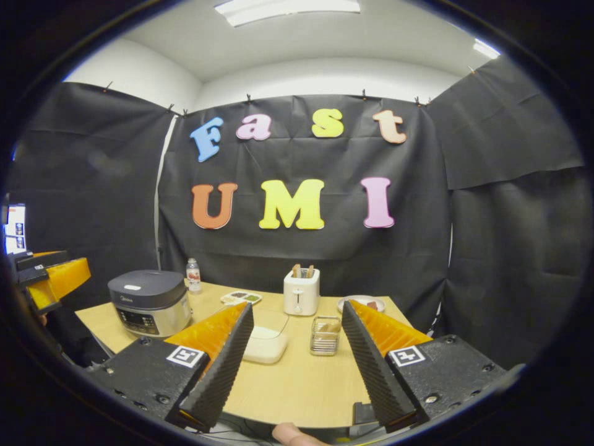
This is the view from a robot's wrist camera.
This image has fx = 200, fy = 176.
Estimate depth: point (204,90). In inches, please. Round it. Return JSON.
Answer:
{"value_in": 54}
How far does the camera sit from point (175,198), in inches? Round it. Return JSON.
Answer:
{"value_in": 44}
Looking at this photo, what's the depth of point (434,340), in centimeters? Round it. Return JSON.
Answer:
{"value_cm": 6}
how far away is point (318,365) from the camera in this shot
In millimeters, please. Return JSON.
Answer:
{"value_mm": 370}
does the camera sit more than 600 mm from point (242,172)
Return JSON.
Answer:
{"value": true}
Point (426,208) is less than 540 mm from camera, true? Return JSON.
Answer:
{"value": false}
